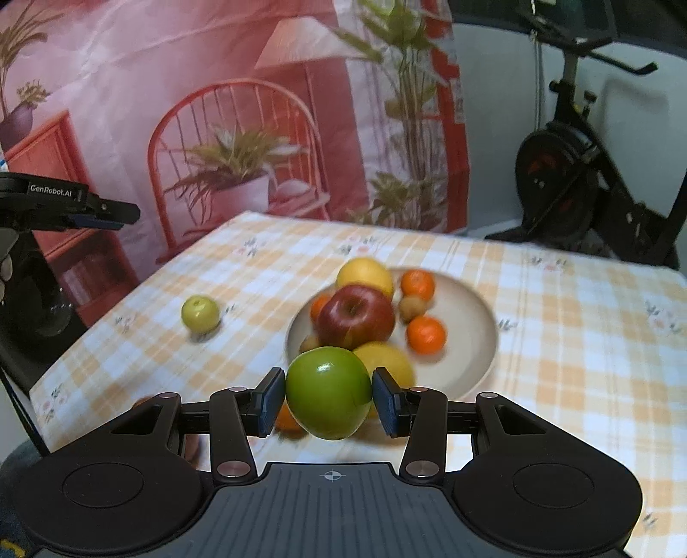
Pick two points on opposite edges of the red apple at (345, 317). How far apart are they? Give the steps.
Physical span: about 7.1 cm
Opposite edges: (313, 326), (392, 306)
Span in the image = sqrt((392 - 313)^2 + (326 - 306)^2) = 81 px
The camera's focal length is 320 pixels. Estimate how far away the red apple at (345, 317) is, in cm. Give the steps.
Distance from the camera = focal length * physical span / span in the image = 320 * 7.1 / 81 = 28.0 cm
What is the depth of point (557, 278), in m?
0.33
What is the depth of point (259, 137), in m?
0.66
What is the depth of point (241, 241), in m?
0.57
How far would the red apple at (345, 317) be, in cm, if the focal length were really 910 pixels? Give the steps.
Distance from the camera = focal length * physical span / span in the image = 910 * 7.1 / 81 = 79.8 cm
